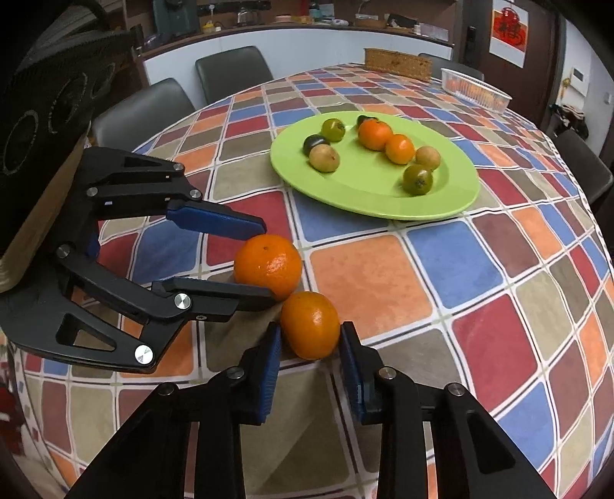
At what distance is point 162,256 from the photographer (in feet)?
0.56

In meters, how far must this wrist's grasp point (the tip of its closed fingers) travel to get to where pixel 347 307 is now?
0.03

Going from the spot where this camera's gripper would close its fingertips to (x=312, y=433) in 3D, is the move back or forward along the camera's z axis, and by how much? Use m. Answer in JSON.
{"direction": "back", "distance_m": 0.031}

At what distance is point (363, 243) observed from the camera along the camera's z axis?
166mm

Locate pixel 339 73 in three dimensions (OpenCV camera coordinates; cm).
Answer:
(9.1, -61.2, 57.3)

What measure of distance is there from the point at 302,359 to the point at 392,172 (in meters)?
0.19

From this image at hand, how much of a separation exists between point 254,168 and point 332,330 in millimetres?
192

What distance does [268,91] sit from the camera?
0.45 meters

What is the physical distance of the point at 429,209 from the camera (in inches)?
6.23

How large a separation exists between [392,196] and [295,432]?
186 mm

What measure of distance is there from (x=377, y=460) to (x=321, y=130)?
29.8cm

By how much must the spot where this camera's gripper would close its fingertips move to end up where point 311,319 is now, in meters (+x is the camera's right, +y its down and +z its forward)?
(-0.001, -0.011, -0.021)

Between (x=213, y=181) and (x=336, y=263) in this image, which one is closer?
(x=336, y=263)

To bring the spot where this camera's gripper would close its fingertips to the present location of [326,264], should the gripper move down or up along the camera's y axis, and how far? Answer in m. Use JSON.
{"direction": "up", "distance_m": 0.037}

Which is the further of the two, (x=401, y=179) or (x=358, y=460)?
(x=401, y=179)

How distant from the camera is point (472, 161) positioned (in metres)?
0.24

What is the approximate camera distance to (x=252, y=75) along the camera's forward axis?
0.82 meters

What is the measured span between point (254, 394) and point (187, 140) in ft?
1.28

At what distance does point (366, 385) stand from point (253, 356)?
4.7cm

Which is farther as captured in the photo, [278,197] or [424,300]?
[278,197]

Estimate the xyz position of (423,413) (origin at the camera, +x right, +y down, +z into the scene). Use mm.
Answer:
(40, 53, 65)

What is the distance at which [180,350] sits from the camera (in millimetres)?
126

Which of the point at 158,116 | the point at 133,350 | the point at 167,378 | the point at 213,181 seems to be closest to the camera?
the point at 133,350

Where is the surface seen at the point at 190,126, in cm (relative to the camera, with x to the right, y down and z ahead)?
(-23.1, -26.3, 35.4)

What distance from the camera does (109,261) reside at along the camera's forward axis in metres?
0.17

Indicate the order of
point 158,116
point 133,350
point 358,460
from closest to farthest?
point 133,350 < point 358,460 < point 158,116

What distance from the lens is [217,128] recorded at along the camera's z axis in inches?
12.70
